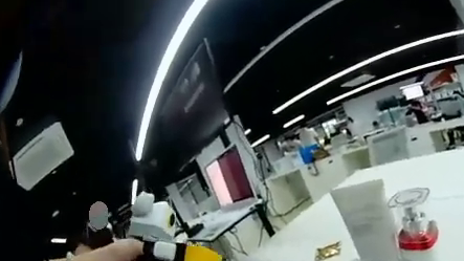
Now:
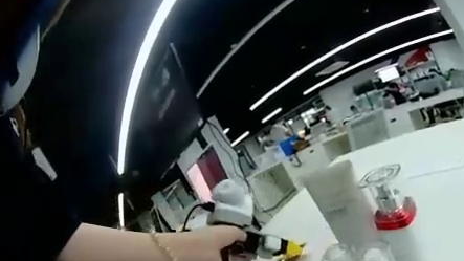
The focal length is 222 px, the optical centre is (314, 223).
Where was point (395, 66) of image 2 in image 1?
[420, 85]
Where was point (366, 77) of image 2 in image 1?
[390, 92]
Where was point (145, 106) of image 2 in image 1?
[171, 97]
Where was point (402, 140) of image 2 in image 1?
[422, 161]
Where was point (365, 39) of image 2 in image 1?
[392, 54]
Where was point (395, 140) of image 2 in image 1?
[415, 160]
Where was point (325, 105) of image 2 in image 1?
[347, 117]
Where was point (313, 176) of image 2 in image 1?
[344, 191]
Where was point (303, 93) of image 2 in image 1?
[326, 103]
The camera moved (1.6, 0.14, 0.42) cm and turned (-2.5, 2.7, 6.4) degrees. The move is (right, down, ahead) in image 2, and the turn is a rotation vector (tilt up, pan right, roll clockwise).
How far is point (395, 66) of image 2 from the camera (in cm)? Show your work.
In image 1: (420, 85)
Lens distortion: too large to triangulate
Estimated depth ≈ 380.1 cm
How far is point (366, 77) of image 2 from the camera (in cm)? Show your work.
In image 1: (390, 92)
Lens distortion: too large to triangulate
Estimated depth ≈ 448.6 cm
